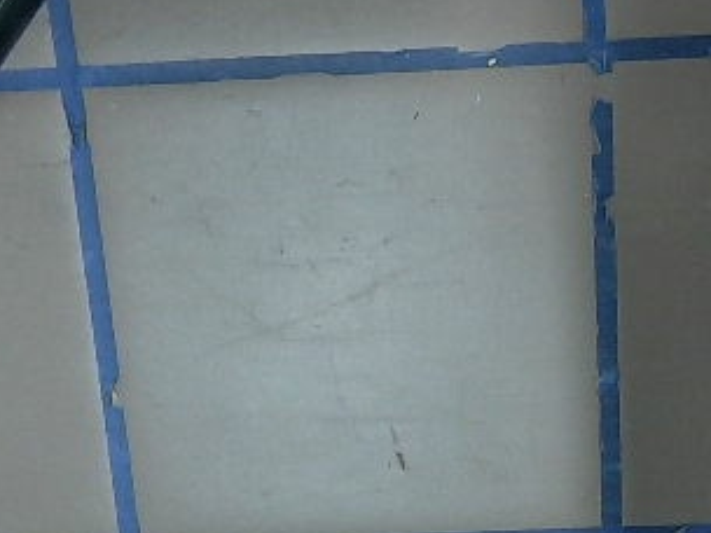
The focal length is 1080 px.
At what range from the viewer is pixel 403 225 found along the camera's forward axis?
50.9cm

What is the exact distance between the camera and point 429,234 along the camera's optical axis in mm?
509

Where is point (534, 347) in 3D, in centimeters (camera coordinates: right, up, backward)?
(8.6, -3.9, -51.5)

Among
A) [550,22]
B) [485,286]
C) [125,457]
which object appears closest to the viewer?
[550,22]

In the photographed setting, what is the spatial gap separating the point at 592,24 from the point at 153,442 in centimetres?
29.5

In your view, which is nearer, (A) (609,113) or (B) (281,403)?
(A) (609,113)

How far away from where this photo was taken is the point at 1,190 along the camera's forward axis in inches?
20.97

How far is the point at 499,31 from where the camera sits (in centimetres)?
47.9

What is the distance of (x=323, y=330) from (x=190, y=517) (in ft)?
0.399

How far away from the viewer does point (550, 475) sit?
531 mm

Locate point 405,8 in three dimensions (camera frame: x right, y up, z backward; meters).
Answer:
(0.022, 0.116, -0.483)

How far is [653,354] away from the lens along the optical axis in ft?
1.666

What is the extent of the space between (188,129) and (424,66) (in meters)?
0.113

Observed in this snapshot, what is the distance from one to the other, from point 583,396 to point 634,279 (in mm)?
63

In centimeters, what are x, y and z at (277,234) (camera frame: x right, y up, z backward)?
(-3.6, 1.5, -51.9)

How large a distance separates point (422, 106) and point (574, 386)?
6.06 inches

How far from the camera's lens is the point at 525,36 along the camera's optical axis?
47.8 centimetres

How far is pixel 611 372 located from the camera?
51.3 centimetres

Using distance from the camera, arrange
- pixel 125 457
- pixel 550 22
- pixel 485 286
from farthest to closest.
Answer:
pixel 125 457, pixel 485 286, pixel 550 22

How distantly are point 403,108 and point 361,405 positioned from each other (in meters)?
0.147

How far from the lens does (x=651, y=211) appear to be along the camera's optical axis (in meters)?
0.490

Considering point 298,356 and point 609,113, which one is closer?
point 609,113

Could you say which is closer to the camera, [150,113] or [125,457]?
[150,113]
